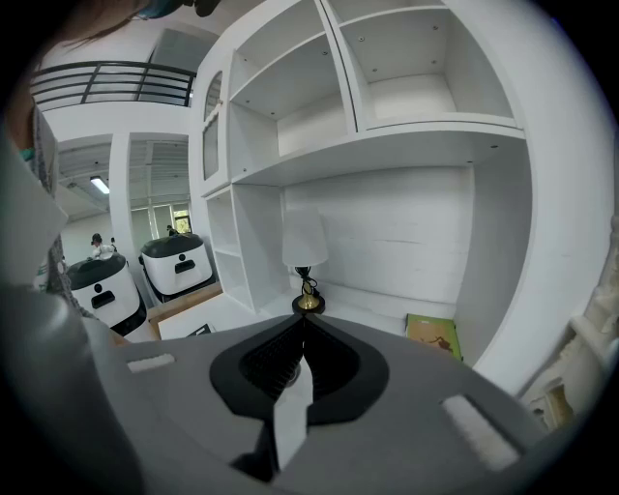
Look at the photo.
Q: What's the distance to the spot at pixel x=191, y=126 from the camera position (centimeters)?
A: The depth is 120.7 cm.
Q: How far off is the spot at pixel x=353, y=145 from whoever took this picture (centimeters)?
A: Its depth is about 23.0 cm.
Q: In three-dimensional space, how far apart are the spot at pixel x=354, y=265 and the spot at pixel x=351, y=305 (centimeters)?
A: ~16.4 cm
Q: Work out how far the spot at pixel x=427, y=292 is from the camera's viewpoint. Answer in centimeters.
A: 39.6 cm.
